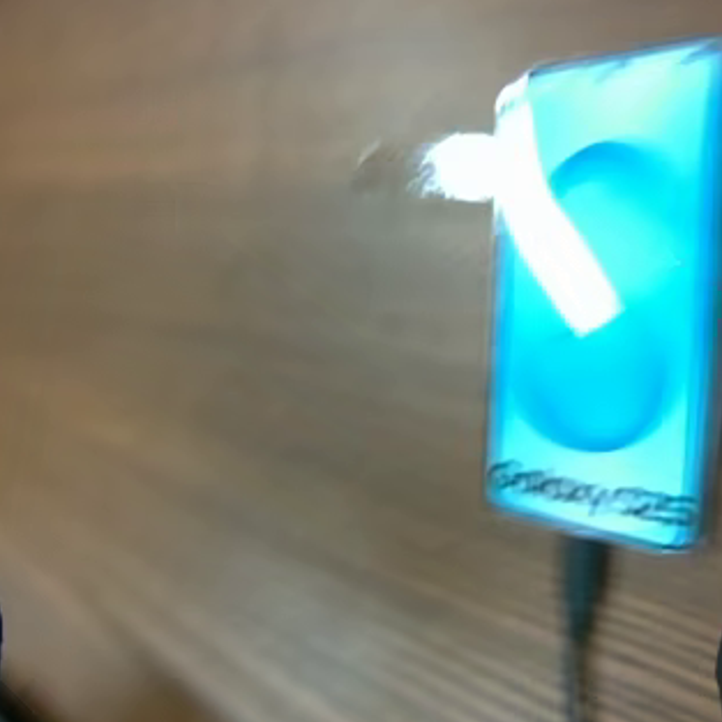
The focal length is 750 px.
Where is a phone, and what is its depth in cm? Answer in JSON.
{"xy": [614, 123], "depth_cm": 22.3}
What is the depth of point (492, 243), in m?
0.26
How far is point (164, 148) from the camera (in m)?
0.39
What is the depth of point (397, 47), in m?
0.29
